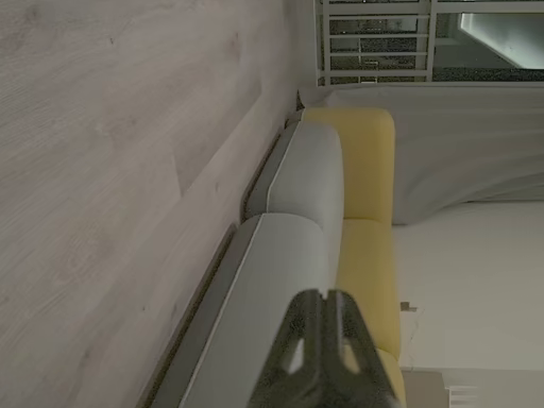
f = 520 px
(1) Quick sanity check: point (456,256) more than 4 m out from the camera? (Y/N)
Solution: N
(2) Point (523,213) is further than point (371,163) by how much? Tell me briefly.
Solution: Looks like 0.83 m.
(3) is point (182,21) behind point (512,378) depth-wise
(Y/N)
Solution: N
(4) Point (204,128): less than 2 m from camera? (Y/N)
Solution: Y
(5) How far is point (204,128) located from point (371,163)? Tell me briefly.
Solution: About 1.62 m.
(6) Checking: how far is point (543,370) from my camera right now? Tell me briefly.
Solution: Looks like 2.37 m.
